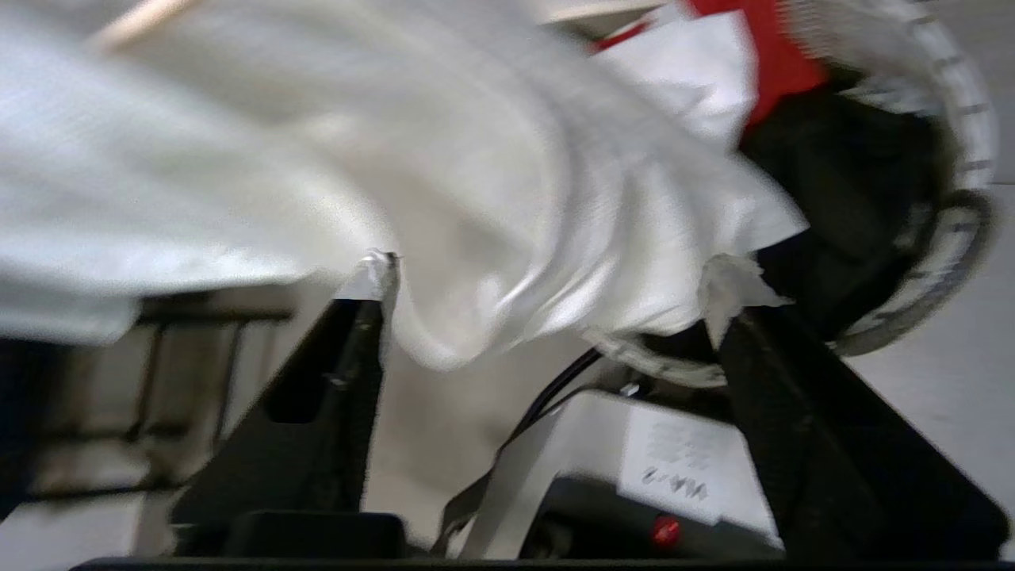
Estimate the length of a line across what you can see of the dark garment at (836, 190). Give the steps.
Physical span ≈ 16.4 cm
Endpoints: (765, 119), (912, 265)
Span in the image = √((912 − 765)² + (265 − 119)²) = 207 px
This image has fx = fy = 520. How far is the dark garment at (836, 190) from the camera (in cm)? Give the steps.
Distance from the camera = focal length × physical span ÷ span in the image = 520 × 16.4 ÷ 207 = 41.2 cm
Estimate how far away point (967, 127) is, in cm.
35.3
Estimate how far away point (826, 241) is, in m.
0.405
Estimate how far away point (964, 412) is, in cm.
60.5
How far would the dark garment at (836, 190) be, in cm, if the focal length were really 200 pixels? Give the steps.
Distance from the camera = focal length × physical span ÷ span in the image = 200 × 16.4 ÷ 207 = 15.8 cm
